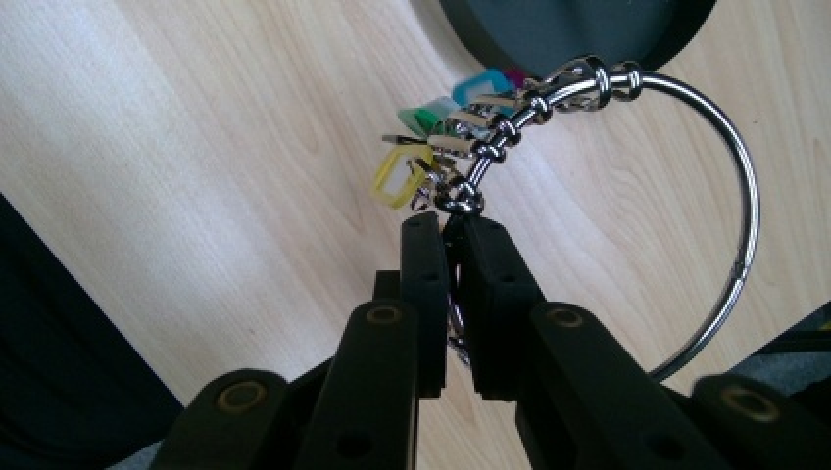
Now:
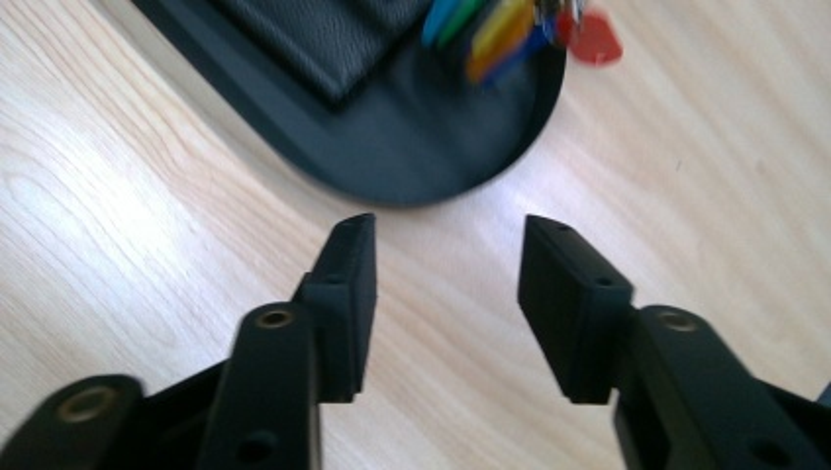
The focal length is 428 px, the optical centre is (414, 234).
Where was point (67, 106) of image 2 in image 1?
out of view
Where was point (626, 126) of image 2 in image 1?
[728, 73]
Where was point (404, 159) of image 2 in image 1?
[546, 45]
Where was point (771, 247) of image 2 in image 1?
[796, 212]
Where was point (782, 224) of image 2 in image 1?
[813, 196]
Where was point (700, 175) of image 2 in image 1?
[769, 135]
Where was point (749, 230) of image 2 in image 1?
[786, 193]
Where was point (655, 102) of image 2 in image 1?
[760, 59]
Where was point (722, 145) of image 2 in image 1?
[796, 115]
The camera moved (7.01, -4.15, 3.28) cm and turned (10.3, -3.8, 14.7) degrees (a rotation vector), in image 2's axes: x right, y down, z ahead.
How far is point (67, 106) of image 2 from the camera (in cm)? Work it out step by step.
In image 1: out of view, so can't triangulate
Depth ~ 19.2 cm
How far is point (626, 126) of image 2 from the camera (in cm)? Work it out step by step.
In image 1: (728, 73)
Lens distortion: small
Without the rotation = (728, 73) rotated by (-10.3, 3.8, -14.7) degrees = (709, 75)
Parallax in x = 709 - 626 = 83 px
Pixels from centre = 709 - 414 = 295 px
Depth = (focal length * move right - pixels from centre * move ahead) / parallax = (428 * 7.01 - 295 * 3.28) / 83 = (3000.28 - 967.6) / 83 = 2032.68 / 83 = 24.5 cm
